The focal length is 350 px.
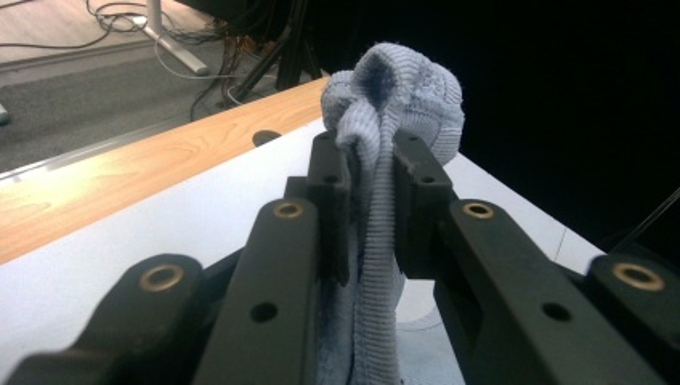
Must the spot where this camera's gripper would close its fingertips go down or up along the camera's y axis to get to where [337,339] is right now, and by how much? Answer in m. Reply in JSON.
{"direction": "down", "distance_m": 0.046}

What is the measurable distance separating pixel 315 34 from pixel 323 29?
0.052 m

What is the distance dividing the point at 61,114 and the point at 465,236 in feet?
5.164

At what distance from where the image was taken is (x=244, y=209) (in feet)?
1.258

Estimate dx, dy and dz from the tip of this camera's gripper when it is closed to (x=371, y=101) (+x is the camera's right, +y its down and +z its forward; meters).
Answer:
(0.005, -0.024, 0.002)

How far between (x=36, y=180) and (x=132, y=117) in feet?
3.695

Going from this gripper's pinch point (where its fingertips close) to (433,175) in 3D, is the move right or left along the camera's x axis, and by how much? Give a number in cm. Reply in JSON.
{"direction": "right", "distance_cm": 1.9}

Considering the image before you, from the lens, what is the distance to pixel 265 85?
1.728m

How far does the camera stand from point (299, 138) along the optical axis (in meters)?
0.494

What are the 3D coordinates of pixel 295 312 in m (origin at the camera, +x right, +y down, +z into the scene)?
(-0.007, 0.018, 0.053)

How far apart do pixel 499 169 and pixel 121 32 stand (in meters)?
1.829

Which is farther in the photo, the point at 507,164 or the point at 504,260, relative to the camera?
the point at 507,164

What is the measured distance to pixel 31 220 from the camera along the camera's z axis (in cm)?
32.1

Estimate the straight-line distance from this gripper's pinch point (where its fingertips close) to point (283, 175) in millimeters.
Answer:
336

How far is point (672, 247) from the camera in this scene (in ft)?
3.114

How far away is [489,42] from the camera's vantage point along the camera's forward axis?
1.067 m

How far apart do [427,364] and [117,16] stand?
7.046ft

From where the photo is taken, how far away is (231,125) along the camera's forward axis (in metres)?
0.503

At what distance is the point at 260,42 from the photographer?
1.827 meters

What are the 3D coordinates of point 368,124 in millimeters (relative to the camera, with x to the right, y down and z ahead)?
(8, -20, 100)

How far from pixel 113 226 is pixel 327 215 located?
31.8cm

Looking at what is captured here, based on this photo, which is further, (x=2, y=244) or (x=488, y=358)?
(x=2, y=244)

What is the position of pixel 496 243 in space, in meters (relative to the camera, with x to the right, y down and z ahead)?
(0.031, 0.010, 0.068)

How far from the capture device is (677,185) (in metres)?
0.876

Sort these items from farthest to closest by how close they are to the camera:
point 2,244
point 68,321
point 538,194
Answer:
point 538,194 → point 2,244 → point 68,321

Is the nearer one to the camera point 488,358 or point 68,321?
point 488,358

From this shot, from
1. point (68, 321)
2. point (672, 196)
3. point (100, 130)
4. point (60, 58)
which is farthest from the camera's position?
point (60, 58)
